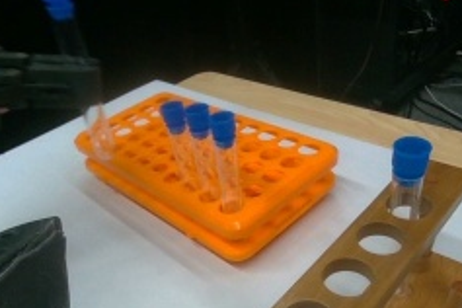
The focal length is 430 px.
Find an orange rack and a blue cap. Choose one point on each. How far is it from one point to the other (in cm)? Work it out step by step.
Orange rack: at (285, 158), depth: about 33.9 cm
Blue cap: at (412, 147), depth: about 18.9 cm
Offset in the image plane: about 3.9 cm
Depth offset = 33.9 - 18.9 = 15.0 cm
Distance = sqrt(offset in the image plane^2 + depth offset^2) = sqrt(3.9^2 + 15.0^2) = 15.5 cm
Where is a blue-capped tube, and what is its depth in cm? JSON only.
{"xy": [223, 119], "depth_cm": 25.4}
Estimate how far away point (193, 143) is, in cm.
28.4
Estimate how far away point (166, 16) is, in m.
1.409
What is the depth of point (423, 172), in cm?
19.1
